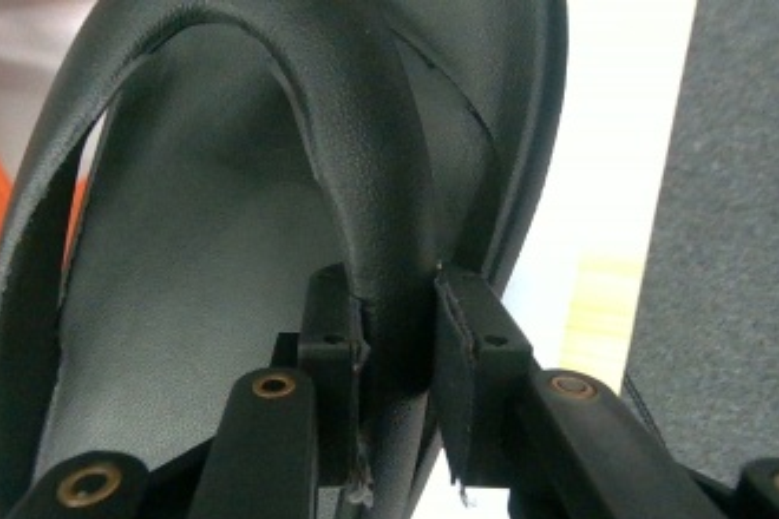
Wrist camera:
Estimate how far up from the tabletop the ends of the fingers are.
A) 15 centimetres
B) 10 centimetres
A
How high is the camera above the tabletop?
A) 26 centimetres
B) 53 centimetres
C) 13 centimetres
A
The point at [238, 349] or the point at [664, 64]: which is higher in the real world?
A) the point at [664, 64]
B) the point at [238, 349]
B
